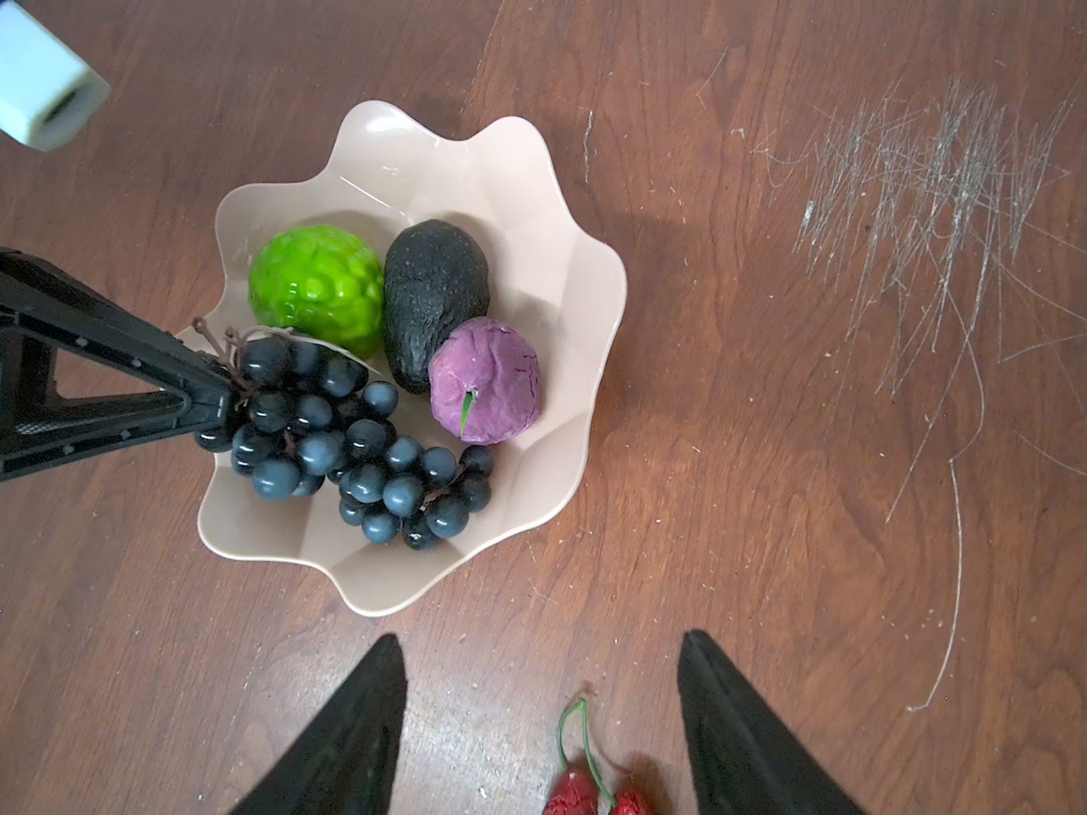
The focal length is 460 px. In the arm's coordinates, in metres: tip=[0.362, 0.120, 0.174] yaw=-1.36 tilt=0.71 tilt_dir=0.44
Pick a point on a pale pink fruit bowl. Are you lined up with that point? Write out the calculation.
Pale pink fruit bowl: pixel (410, 161)
Where the gripper would land if lowered vertically: (596, 561)
Error right in the picture ≈ -0.100 m
Error up in the picture ≈ 0.218 m
Picture right, in the arm's axes = (cos(yaw), sin(yaw)) = (cos(-1.36), sin(-1.36)) = (0.209, -0.978)
Picture up, in the arm's axes = (-sin(yaw), cos(yaw)) = (0.978, 0.209)
Move = error right × picture right + error up × picture up = -0.100 × (0.209, -0.978) + 0.218 × (0.978, 0.209) = (0.192, 0.143) m
New position = tip + move = (0.362, 0.120) + (0.192, 0.143) = (0.554, 0.263) m
Distance to move = √(0.192² + 0.143²) = 0.239 m
Lined up (within 0.02 m)? 0.239 ≥ 0.02, so no
